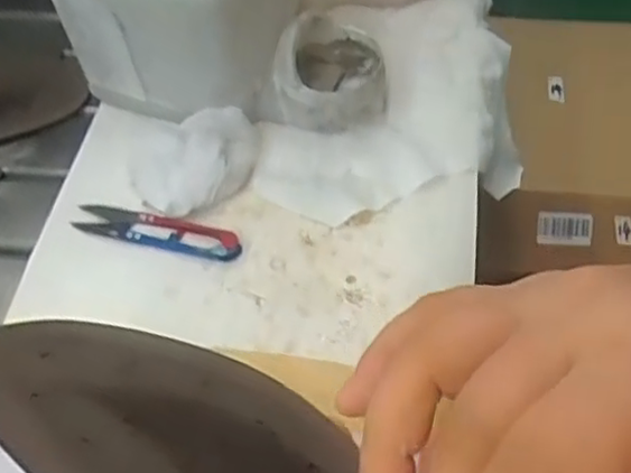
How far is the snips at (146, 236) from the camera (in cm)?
43.7
